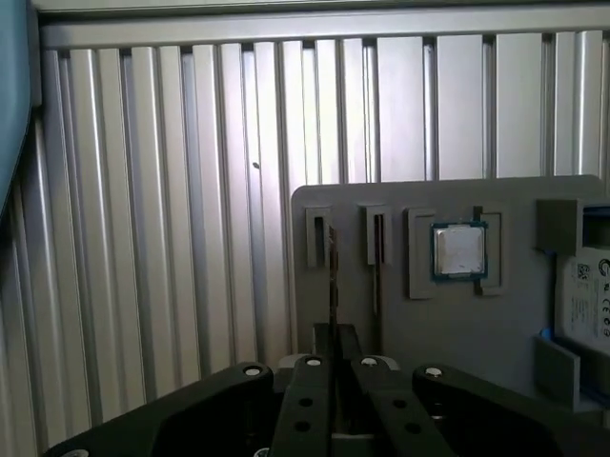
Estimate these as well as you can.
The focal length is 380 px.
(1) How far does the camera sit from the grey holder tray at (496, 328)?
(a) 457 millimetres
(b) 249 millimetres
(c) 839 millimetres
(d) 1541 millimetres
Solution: b
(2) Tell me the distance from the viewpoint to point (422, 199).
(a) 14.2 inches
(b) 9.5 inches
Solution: b
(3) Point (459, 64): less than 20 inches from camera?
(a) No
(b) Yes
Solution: b
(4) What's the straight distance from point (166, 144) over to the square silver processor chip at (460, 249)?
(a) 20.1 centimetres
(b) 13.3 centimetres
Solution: a
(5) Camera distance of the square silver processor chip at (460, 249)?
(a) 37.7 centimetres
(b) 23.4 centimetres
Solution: b
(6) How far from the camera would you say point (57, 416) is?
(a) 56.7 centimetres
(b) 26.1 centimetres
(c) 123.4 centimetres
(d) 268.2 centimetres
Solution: b
